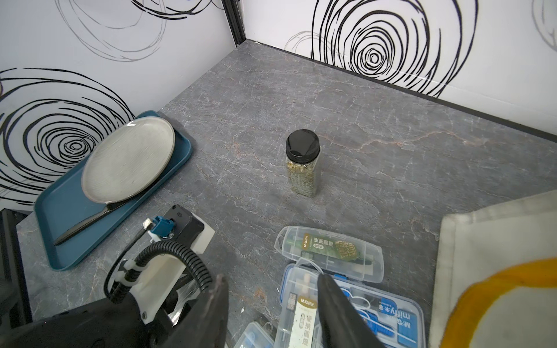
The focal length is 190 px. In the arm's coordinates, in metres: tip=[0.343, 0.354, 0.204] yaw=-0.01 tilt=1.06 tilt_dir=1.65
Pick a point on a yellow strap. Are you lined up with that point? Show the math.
Yellow strap: pixel (459, 332)
Going straight down, the gripper lands at: (296, 300)
Offset right in the picture ≈ 0.143 m
Offset up in the picture ≈ -0.024 m
Picture right, in the arm's axes = (cos(yaw), sin(yaw)) = (cos(-0.01), sin(-0.01)) = (1.000, -0.010)
Picture up, in the arm's axes = (-sin(yaw), cos(yaw)) = (0.010, 1.000)
Move = offset right × picture right + offset up × picture up = 0.143 × (1.000, -0.010) + (-0.024) × (0.010, 1.000) = (0.143, -0.025) m
New position = tip + move = (0.343, 0.354) + (0.143, -0.025) = (0.486, 0.329) m
Length of the move = √(0.143² + (-0.025)²) = 0.145 m
Lined up (within 0.02 m)? 0.145 ≥ 0.02, so no
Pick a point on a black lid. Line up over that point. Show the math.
Black lid: pixel (302, 141)
Going straight down, the gripper lands at: (296, 300)
Offset right in the picture ≈ 0.022 m
Offset up in the picture ≈ 0.153 m
Picture right, in the arm's axes = (cos(yaw), sin(yaw)) = (cos(-0.01), sin(-0.01)) = (1.000, -0.010)
Picture up, in the arm's axes = (-sin(yaw), cos(yaw)) = (0.010, 1.000)
Move = offset right × picture right + offset up × picture up = 0.022 × (1.000, -0.010) + 0.153 × (0.010, 1.000) = (0.024, 0.153) m
New position = tip + move = (0.343, 0.354) + (0.024, 0.153) = (0.367, 0.507) m
Length of the move = √(0.024² + 0.153²) = 0.155 m
Lined up before moving (within 0.02 m)? 0.155 ≥ 0.02, so no
